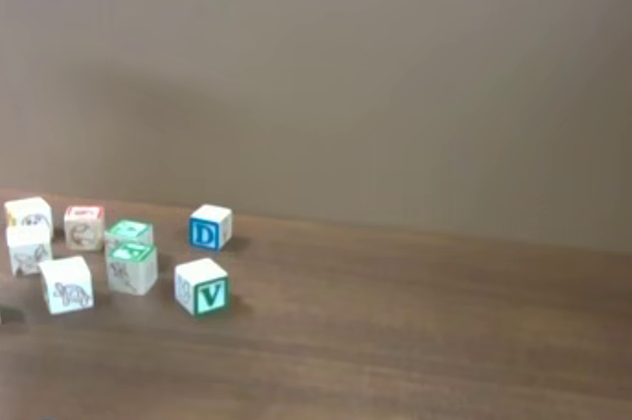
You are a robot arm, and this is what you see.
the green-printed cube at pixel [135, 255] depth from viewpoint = 18 inches
